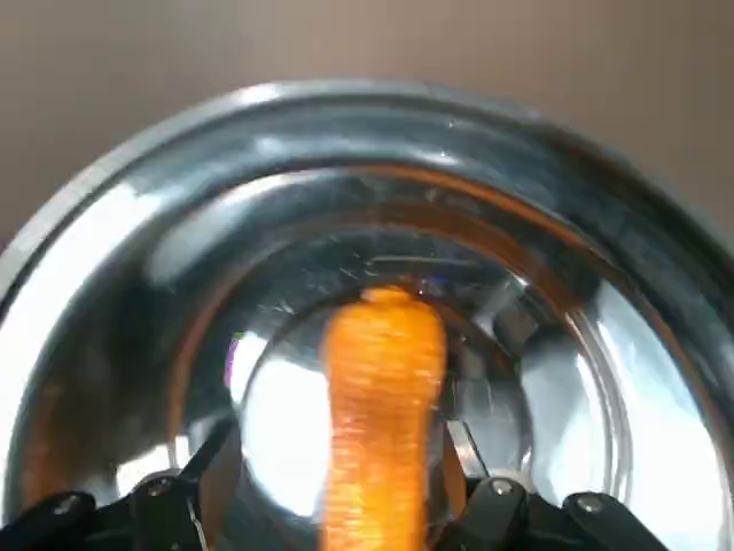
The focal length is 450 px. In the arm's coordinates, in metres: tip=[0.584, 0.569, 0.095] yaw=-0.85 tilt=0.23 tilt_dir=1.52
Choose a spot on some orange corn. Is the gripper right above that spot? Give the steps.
Orange corn: pixel (384, 392)
Spot straight below the gripper: (351, 423)
Gap right in the image ≈ 0.013 m
Gap up in the image ≈ 0.012 m
Image right, in the arm's axes = (cos(yaw), sin(yaw)) = (cos(-0.85), sin(-0.85)) = (0.660, -0.751)
Image up, in the arm's axes = (-sin(yaw), cos(yaw)) = (0.751, 0.660)
Move = gap right × image right + gap up × image up = 0.013 × (0.660, -0.751) + 0.012 × (0.751, 0.660) = (0.018, -0.002) m
New position = tip + move = (0.584, 0.569) + (0.018, -0.002) = (0.602, 0.567) m
Length of the move = √(0.018² + (-0.002)²) = 0.018 m
Lined up (within 0.02 m)? 0.018 < 0.02, so yes
